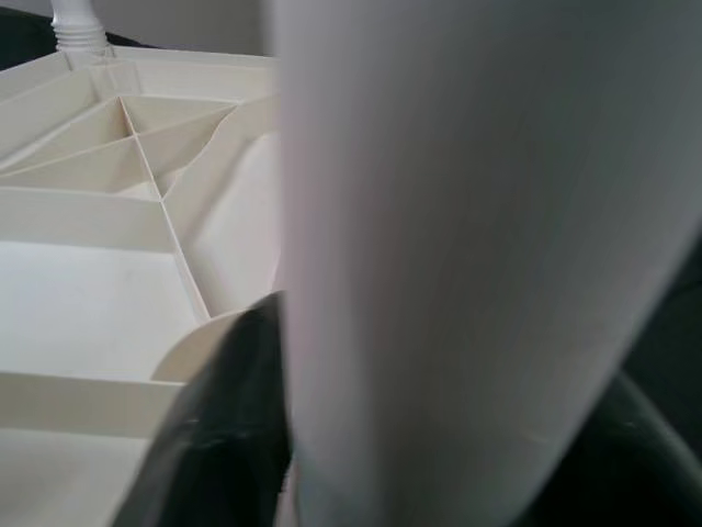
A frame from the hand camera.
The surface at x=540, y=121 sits 4.6 cm from the camera.
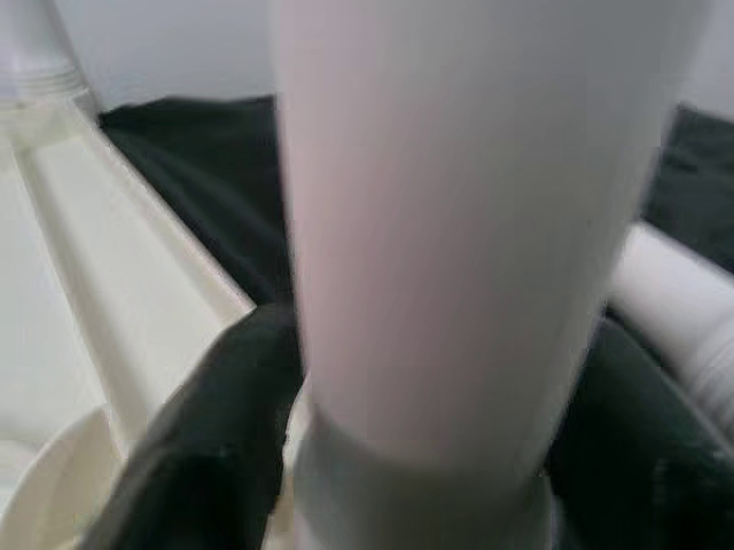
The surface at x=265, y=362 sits 6.6 cm from the camera.
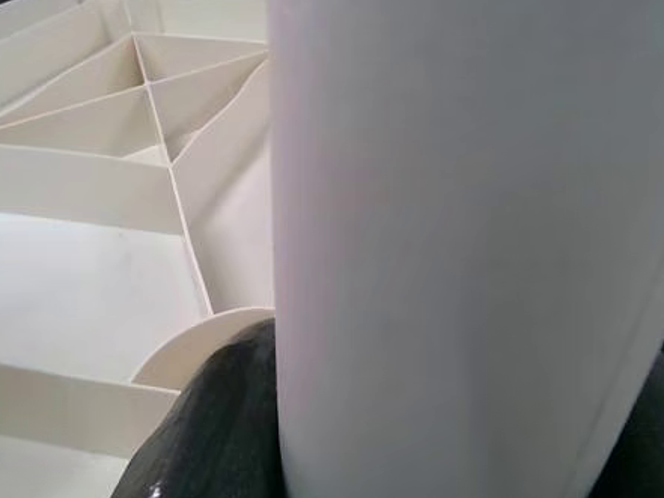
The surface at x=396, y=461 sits 5.4 cm from the camera.
